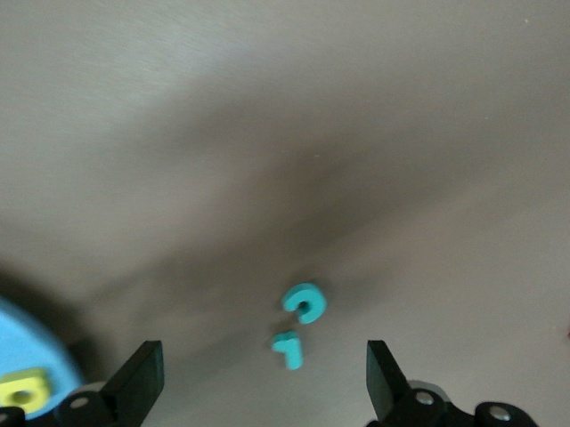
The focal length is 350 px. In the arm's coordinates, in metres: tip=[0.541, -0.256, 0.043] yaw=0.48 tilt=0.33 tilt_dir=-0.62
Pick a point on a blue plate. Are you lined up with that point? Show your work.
Blue plate: pixel (18, 343)
Spot straight below the gripper: (257, 289)
Offset right in the image ≈ -0.133 m
Offset up in the image ≈ -0.013 m
Image right, in the arm's axes = (cos(yaw), sin(yaw)) = (cos(0.48), sin(0.48)) = (0.887, 0.462)
Image up, in the arm's axes = (-sin(yaw), cos(yaw)) = (-0.462, 0.887)
Move = offset right · image right + offset up · image up = -0.133 · (0.887, 0.462) + (-0.013) · (-0.462, 0.887) = (-0.112, -0.073) m
Target = tip + move = (0.541, -0.256) + (-0.112, -0.073) = (0.429, -0.329) m
Distance to move = √((-0.112)² + (-0.073)²) = 0.134 m
Lined up (within 0.02 m)? 0.134 ≥ 0.02, so no
